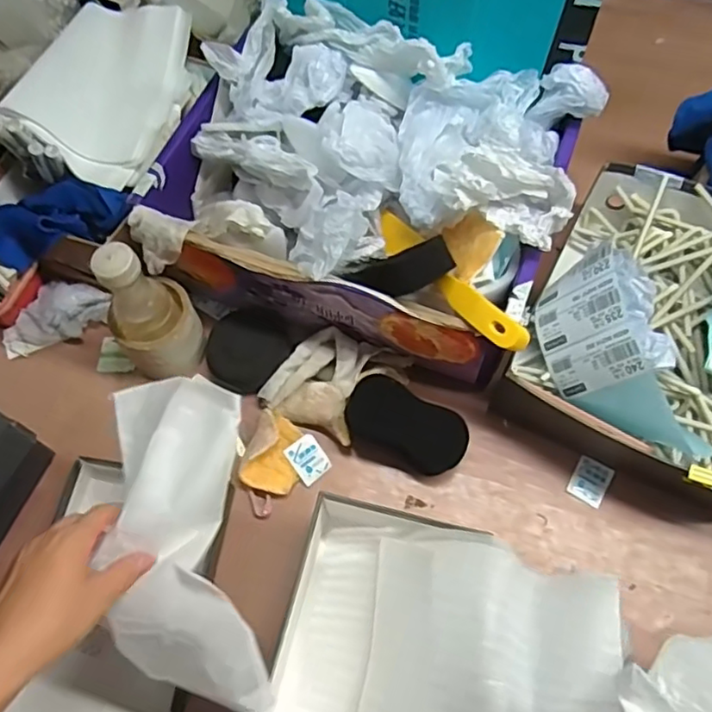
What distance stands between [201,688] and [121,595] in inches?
3.83

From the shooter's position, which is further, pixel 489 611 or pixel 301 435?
pixel 301 435

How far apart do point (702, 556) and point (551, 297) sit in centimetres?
29.0

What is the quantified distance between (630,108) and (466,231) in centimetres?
51.1

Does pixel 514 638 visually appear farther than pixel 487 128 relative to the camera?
No

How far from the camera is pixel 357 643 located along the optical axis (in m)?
0.540

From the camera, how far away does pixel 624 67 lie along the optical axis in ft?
3.072

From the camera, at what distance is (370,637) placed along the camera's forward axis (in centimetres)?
53.9

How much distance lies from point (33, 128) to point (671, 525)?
781 mm

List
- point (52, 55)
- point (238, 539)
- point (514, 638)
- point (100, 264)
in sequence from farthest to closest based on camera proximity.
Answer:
point (52, 55)
point (238, 539)
point (100, 264)
point (514, 638)

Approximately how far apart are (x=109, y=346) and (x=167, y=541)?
0.323 meters

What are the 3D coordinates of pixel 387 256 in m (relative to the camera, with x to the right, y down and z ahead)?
(0.031, -0.100, 0.618)

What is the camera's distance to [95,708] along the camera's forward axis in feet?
1.783

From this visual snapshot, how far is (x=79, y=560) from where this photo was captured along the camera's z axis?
413 millimetres

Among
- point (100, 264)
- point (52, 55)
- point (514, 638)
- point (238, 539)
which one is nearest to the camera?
point (514, 638)

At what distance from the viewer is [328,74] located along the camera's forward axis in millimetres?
658

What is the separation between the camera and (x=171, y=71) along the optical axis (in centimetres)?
74.8

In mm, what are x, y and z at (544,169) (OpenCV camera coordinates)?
(164, -163, 542)

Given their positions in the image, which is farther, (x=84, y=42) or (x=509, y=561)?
(x=84, y=42)

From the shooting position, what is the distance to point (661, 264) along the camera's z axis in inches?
26.30

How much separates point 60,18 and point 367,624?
80.8 centimetres

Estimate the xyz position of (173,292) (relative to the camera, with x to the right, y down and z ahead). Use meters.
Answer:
(-0.195, -0.067, 0.651)

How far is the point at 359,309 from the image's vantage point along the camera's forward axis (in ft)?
1.979
